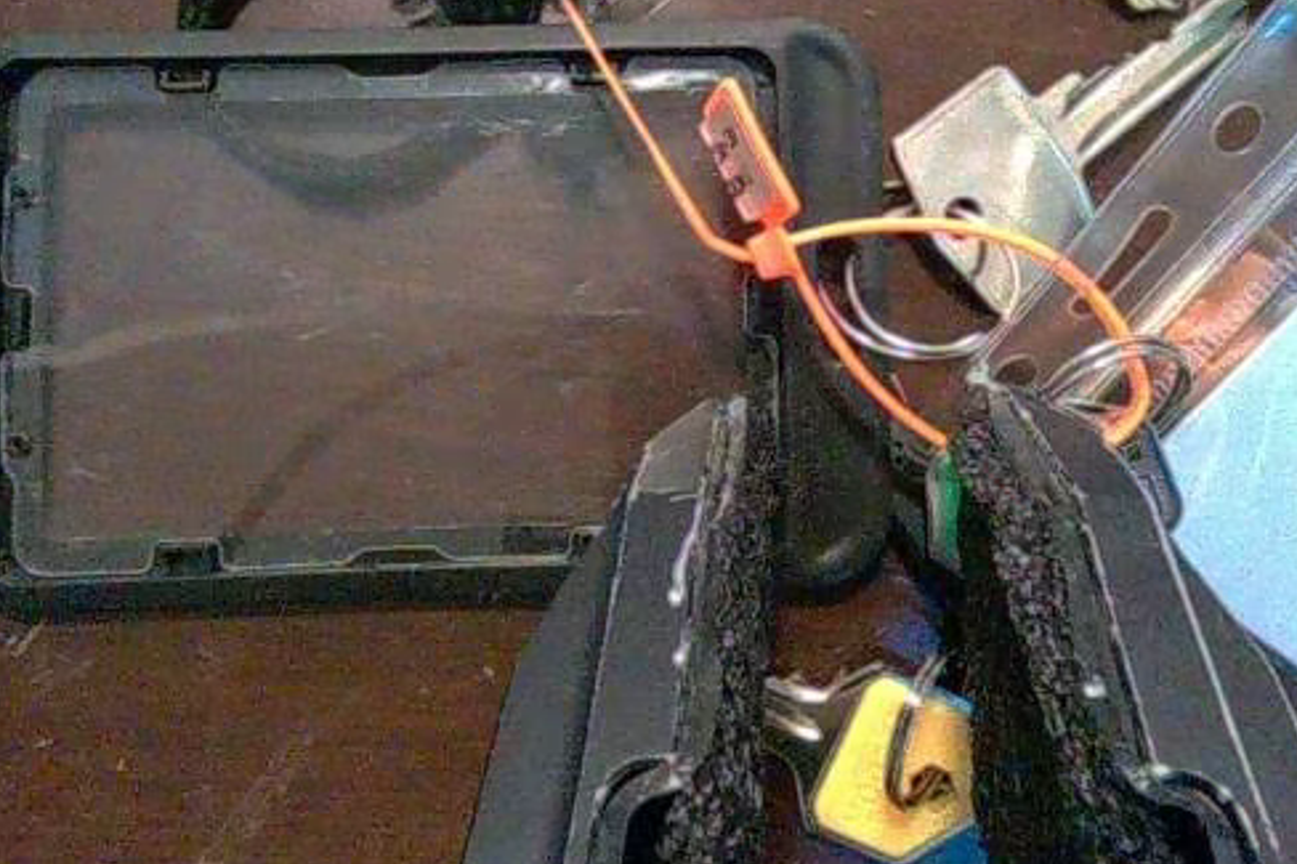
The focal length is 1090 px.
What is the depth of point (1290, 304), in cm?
10.8
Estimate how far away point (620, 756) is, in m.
0.07
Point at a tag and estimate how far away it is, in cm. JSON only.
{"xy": [854, 814], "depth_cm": 11.4}
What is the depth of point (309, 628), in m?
0.12
